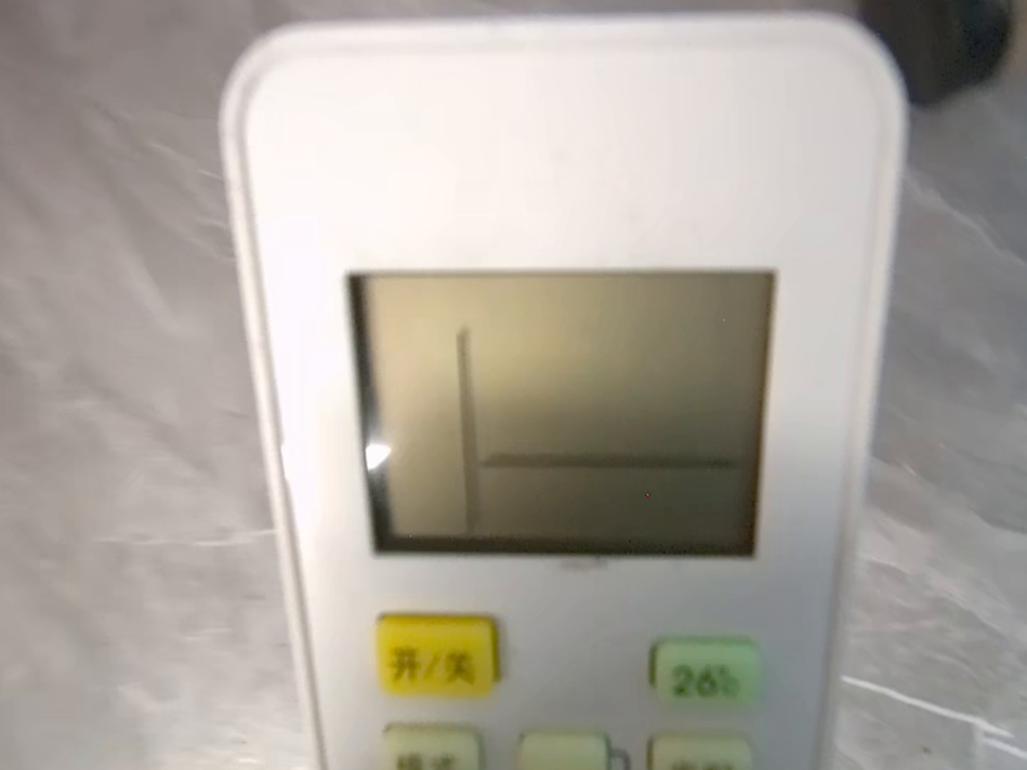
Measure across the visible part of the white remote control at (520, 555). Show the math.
Real span ≈ 5.3 cm
Endpoints: (281, 555), (851, 555)
Span in the image = 851 - 281 = 570 px
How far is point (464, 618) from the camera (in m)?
0.068
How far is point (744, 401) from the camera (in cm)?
6.2
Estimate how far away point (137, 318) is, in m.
0.233
